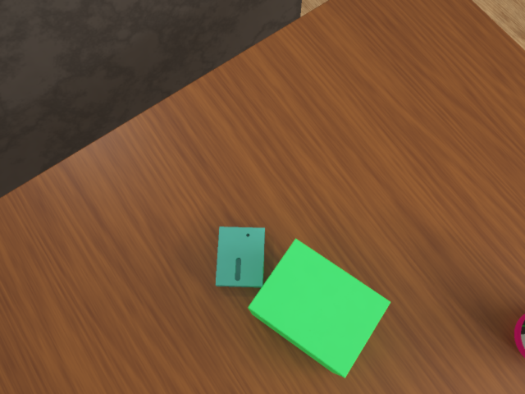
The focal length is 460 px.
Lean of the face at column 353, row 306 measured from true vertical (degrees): 90
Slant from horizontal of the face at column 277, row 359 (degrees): 0
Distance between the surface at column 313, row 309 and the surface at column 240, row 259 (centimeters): 14
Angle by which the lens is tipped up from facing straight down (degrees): 18
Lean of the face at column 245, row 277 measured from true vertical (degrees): 90
